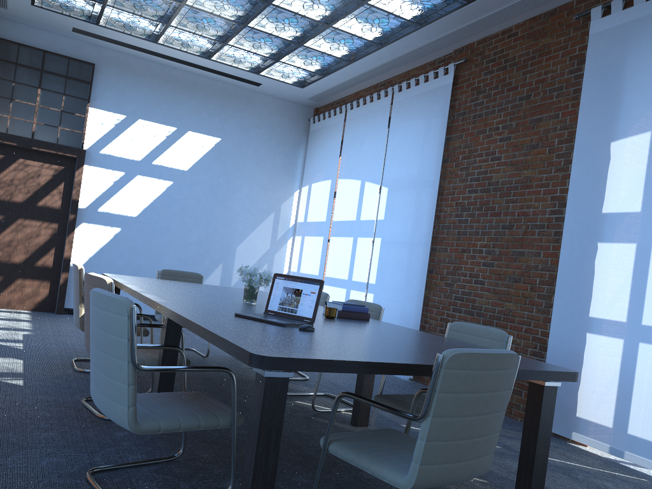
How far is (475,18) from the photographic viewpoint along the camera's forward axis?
5942 mm

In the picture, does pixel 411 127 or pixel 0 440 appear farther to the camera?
pixel 411 127

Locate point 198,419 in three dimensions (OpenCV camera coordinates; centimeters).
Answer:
(-59, 70, 259)

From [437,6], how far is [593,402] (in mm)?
4124

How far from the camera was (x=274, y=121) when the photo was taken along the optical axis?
31.9 ft

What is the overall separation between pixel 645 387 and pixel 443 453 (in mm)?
2804

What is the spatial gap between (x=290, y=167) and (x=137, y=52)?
3031 millimetres

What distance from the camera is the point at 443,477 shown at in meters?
2.21

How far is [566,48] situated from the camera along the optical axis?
533 cm

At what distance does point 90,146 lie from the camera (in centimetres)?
836

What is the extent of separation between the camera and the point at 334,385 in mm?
5771

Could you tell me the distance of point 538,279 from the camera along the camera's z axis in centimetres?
529

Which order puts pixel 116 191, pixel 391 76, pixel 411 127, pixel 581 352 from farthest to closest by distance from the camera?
pixel 116 191 → pixel 391 76 → pixel 411 127 → pixel 581 352

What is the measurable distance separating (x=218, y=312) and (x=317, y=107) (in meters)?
7.27

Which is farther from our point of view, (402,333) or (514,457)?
(514,457)

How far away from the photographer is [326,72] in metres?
8.22

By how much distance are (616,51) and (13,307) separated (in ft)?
26.3

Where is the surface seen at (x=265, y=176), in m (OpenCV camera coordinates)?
(-1.04, -1.55, 9.70)

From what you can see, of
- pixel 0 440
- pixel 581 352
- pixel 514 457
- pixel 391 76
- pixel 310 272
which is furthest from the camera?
pixel 310 272

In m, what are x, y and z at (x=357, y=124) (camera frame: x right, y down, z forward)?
(0.47, -2.14, 8.48)

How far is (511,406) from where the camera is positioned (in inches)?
212

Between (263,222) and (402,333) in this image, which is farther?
(263,222)

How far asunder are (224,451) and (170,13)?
5631 millimetres
